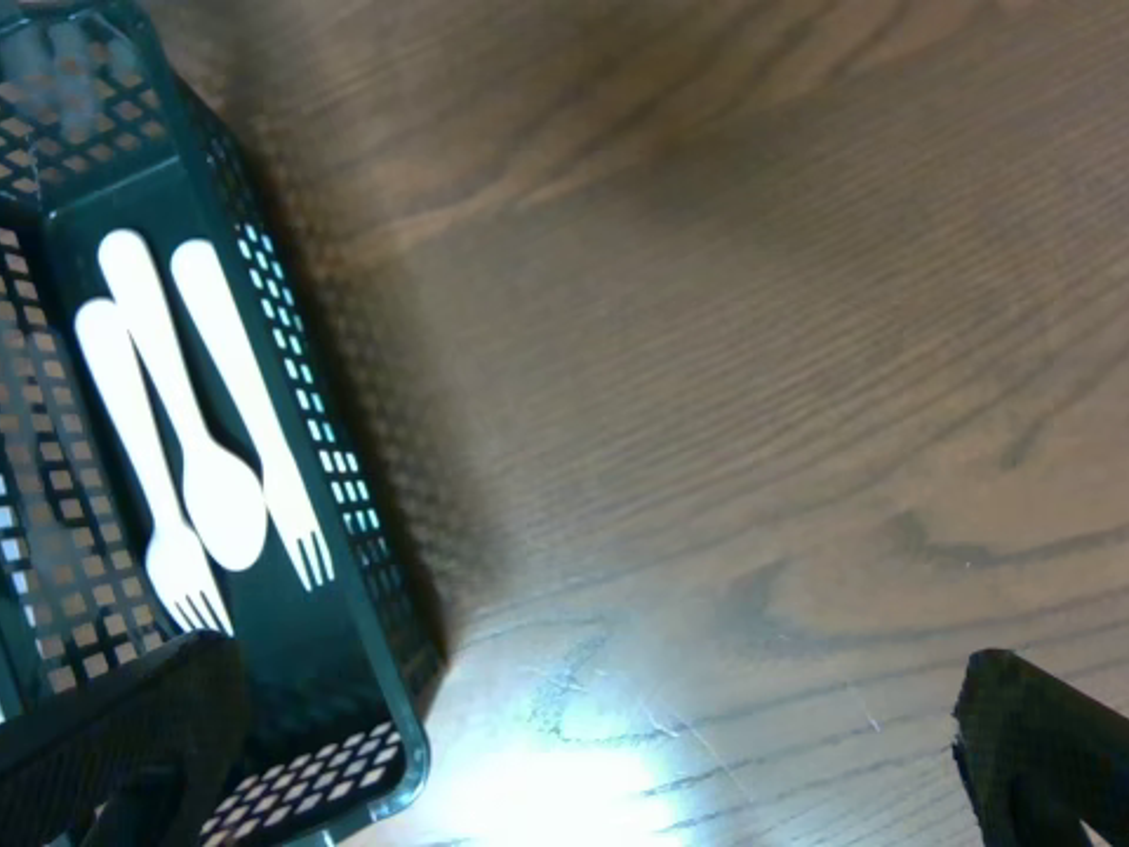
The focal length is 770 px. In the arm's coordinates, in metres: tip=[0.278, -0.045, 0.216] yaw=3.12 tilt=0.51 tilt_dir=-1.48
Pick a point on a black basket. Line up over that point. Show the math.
Black basket: at (34, 137)
Where the gripper would land: (633, 543)
Gap right in the image: about -0.237 m
Gap up in the image: about 0.162 m
Image right, in the arm's axes = (cos(yaw), sin(yaw)) = (cos(3.12), sin(3.12)) = (-1.000, 0.022)
Image up, in the arm's axes = (-sin(yaw), cos(yaw)) = (-0.022, -1.000)
Move = gap right * image right + gap up * image up = -0.237 * (-1.000, 0.022) + 0.162 * (-0.022, -1.000) = (0.233, -0.167) m
New position = tip + move = (0.278, -0.045) + (0.233, -0.167) = (0.511, -0.212) m
Distance to move = sqrt(0.233^2 + (-0.167)^2) = 0.287 m
Lined up already (within 0.02 m)? 0.287 >= 0.02, so no
